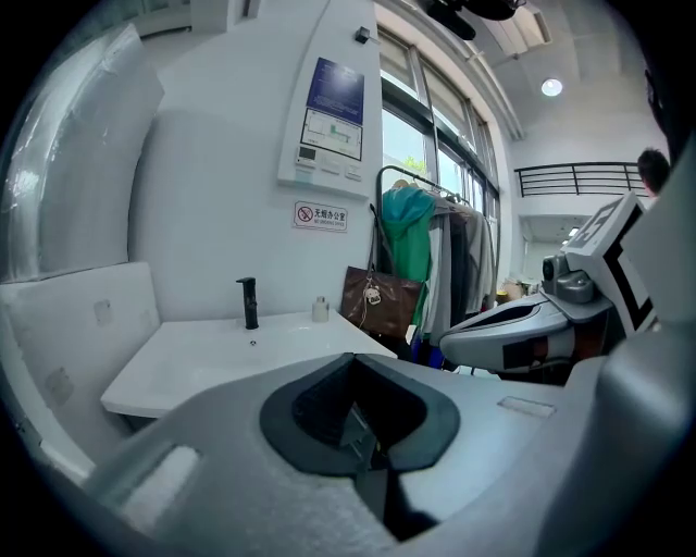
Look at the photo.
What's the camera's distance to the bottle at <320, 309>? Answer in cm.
The distance from the camera to the bottle at <320, 309> is 60.3 centimeters.
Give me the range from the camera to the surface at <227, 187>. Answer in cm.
In camera coordinates, the surface at <227, 187> has a depth of 48.3 centimeters.
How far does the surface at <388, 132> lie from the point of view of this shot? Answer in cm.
The distance between the camera and the surface at <388, 132> comes out to 116.6 centimeters.
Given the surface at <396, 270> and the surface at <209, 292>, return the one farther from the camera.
Of the surface at <396, 270> and the surface at <209, 292>, the one with the larger depth is the surface at <396, 270>.
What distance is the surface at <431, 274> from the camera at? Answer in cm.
Along the camera's viewing axis, the surface at <431, 274> is 69.4 centimeters out.
